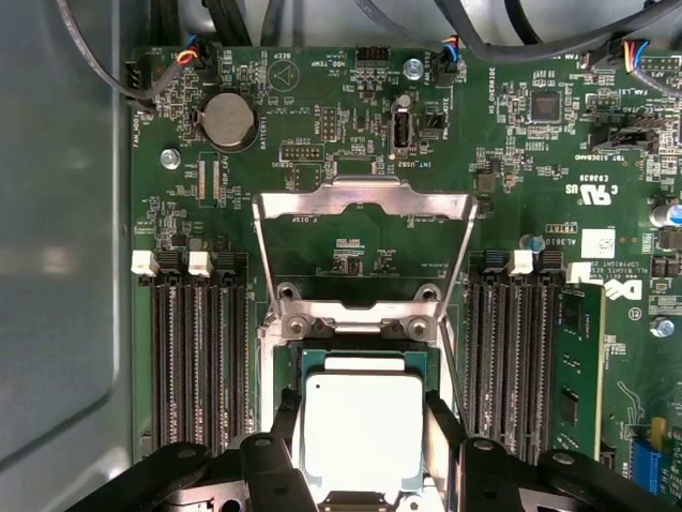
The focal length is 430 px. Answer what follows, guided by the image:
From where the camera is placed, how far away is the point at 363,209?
6.66 inches

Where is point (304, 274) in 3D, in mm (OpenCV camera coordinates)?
(-15, 8, 170)

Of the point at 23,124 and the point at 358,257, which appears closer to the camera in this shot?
the point at 23,124

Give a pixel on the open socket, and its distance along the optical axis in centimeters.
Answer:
(267, 376), 16.9 centimeters

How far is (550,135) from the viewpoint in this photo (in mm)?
168

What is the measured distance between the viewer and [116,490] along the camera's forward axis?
3.34 inches

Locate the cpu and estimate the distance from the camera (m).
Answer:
(362, 422), 0.150 m

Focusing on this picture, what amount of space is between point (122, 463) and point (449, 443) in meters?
0.135

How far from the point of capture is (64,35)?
133 mm

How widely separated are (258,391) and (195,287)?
4.9cm

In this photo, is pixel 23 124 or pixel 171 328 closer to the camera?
pixel 23 124

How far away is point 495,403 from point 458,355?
0.024 metres

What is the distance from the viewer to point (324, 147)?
6.65 inches

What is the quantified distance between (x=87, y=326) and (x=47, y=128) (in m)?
0.066

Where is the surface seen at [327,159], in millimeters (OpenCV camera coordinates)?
(-6, -38, 169)

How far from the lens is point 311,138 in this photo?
0.554 ft

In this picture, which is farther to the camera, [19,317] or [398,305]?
[398,305]

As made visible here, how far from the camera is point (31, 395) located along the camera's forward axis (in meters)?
0.119

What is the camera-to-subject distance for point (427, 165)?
168 millimetres
